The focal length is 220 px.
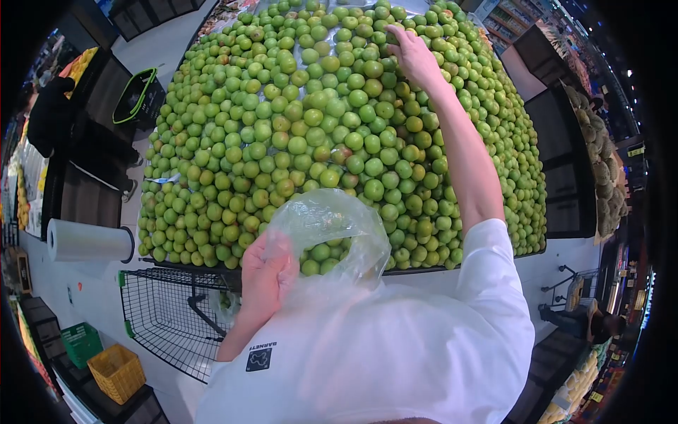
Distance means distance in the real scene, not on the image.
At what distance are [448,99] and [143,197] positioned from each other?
2.511ft

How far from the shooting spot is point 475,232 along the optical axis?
25.3 centimetres

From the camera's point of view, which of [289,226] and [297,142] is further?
[297,142]

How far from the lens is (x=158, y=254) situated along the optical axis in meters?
0.450

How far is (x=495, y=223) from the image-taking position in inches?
9.37

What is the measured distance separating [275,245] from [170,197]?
0.394 metres

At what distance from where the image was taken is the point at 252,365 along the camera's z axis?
0.665 feet

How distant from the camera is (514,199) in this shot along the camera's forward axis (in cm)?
47.5

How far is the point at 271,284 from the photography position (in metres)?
0.250

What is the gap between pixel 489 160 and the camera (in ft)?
0.867

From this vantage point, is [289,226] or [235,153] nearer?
[289,226]

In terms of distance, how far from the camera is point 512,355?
122 mm

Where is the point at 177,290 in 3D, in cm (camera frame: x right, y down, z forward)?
(-85.1, 41.0, 93.8)

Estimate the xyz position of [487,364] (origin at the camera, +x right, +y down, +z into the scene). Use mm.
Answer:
(153, 143, 131)

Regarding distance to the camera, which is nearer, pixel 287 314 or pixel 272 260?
pixel 272 260

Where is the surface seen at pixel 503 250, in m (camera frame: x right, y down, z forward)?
(0.222, 0.043, 0.210)

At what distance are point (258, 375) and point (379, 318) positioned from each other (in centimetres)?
16.2

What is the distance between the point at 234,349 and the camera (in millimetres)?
294

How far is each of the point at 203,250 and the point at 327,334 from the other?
370mm

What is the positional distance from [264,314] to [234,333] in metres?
0.091

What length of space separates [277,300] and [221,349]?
0.201 m
